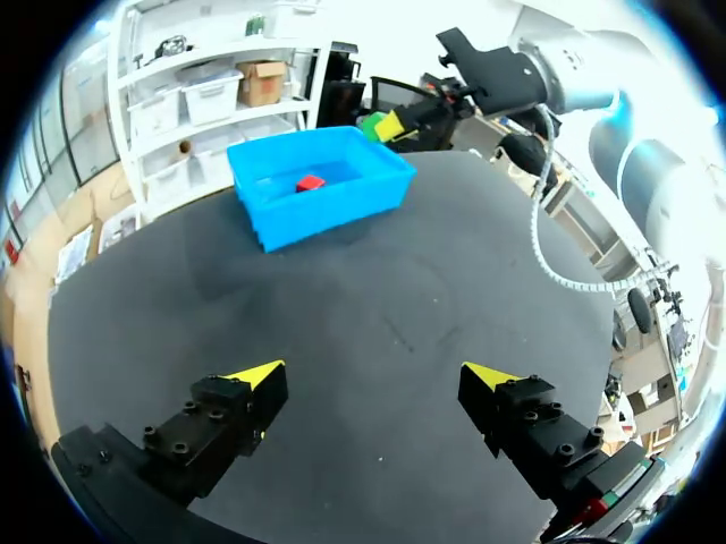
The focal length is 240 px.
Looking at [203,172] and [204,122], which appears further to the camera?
[203,172]

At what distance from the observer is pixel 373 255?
0.974 feet

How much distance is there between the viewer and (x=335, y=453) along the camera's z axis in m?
0.162

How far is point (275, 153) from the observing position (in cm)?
31.2

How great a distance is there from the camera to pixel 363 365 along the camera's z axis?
21.6 centimetres

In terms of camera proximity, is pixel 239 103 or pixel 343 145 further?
pixel 239 103

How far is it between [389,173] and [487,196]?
0.330m

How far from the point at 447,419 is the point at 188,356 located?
26.1 centimetres

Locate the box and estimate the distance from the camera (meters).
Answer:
(330, 209), 0.274 meters

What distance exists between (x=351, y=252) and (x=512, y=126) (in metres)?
2.809

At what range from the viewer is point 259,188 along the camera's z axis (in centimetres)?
31.5

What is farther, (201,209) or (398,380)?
(201,209)

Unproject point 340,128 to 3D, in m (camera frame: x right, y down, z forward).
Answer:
(-0.055, -0.255, 0.351)

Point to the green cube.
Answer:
[371,124]

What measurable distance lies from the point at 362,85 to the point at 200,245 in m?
1.676

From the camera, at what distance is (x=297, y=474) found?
142 millimetres

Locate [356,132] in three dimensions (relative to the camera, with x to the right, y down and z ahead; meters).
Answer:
(-0.028, -0.252, 0.360)

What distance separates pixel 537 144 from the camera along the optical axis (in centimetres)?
120.4

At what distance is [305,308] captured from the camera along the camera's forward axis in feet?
0.769
